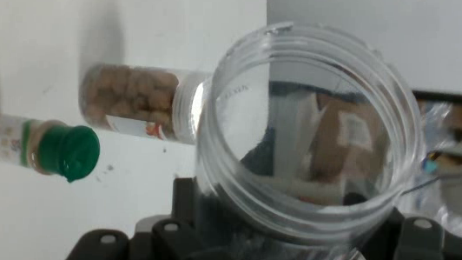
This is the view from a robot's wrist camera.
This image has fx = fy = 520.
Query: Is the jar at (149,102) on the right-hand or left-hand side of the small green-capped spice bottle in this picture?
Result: right
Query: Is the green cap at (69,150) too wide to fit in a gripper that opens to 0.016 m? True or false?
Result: True.
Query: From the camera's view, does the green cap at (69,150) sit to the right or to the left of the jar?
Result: left
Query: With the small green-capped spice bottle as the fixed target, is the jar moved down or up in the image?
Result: down
